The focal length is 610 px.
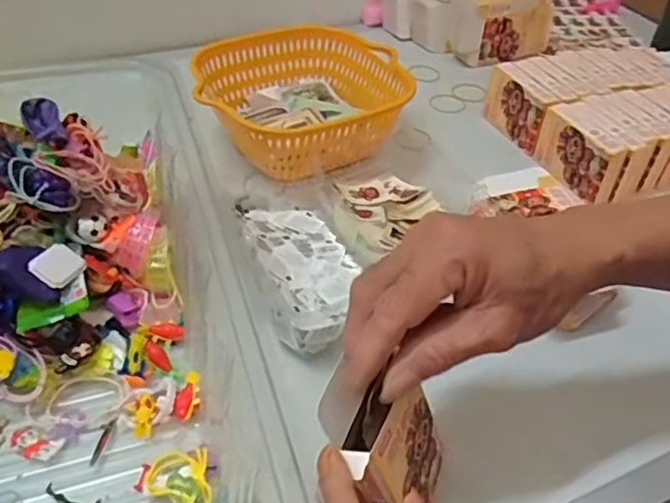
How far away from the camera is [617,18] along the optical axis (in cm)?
110.8

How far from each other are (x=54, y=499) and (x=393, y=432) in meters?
0.21

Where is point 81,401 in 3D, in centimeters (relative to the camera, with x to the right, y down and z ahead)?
(-17.6, 10.3, 41.9)

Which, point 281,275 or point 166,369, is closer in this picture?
point 166,369

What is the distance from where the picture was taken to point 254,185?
1.985ft

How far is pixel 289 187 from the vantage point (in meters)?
0.60

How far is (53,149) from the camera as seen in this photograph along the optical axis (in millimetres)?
479

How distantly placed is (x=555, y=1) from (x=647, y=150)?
689 millimetres

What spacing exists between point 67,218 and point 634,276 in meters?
0.39

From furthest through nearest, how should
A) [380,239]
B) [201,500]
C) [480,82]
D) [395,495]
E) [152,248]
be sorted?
[480,82]
[380,239]
[152,248]
[201,500]
[395,495]

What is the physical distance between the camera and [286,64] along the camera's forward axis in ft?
2.37

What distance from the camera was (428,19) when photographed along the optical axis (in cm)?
89.7

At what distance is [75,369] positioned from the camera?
1.382ft

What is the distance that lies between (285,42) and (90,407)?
1.581 feet

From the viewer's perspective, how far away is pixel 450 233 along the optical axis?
0.29 meters

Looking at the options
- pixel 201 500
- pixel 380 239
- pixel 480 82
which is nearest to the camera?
pixel 201 500

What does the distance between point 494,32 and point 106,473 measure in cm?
75.5

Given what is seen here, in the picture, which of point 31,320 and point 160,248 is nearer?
point 31,320

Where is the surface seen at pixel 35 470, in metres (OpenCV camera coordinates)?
(-0.186, 0.136, 0.376)

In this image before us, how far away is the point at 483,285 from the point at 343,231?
0.895 ft

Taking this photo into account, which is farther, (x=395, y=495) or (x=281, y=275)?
(x=281, y=275)

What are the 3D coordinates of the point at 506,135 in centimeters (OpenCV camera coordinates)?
(20.4, -13.8, 72.2)

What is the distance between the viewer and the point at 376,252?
1.730 ft
